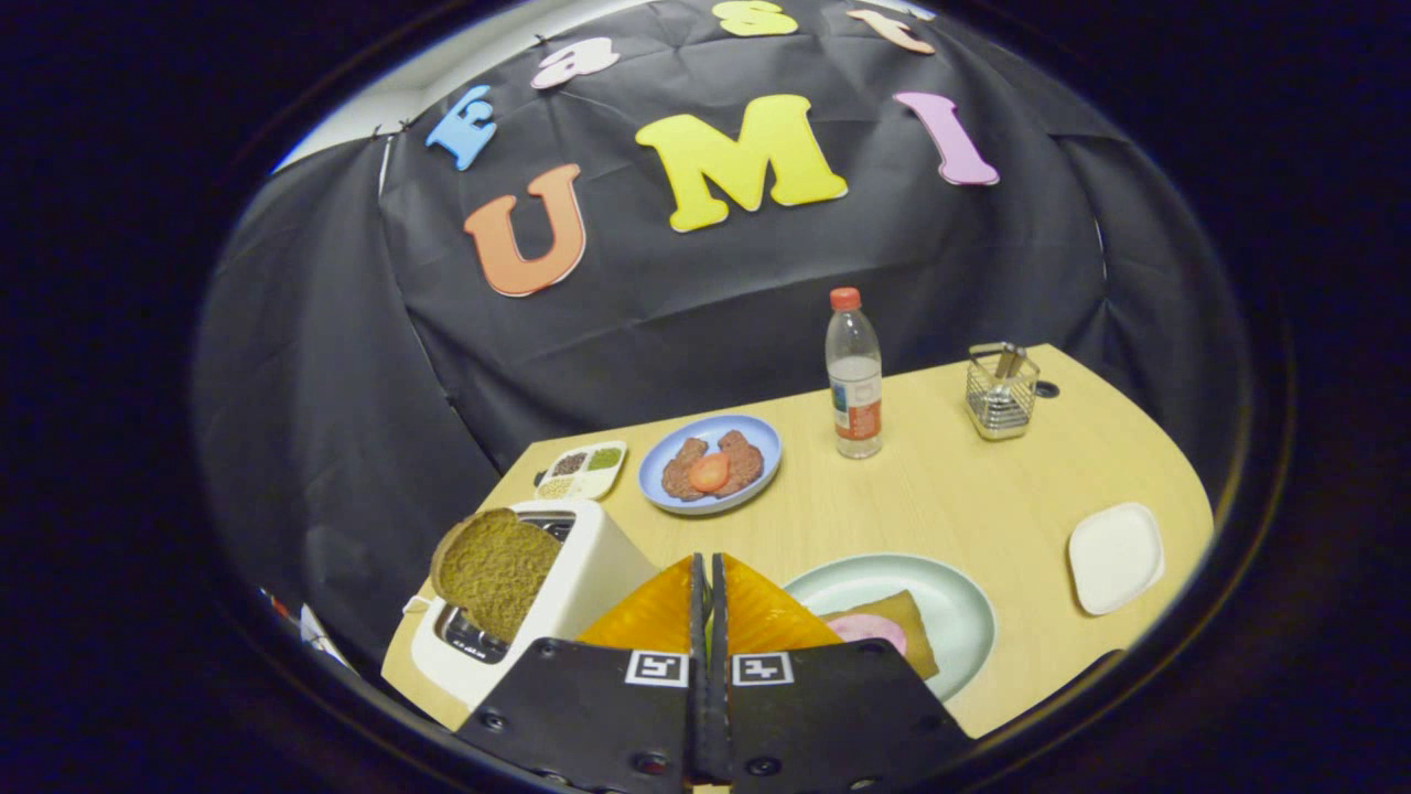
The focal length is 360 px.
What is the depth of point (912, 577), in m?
0.235
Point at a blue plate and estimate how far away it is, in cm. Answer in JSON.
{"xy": [708, 428], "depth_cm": 59.3}
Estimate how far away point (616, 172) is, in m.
0.566
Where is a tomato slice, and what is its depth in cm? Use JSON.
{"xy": [708, 475], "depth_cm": 46.0}
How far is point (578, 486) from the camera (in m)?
0.523
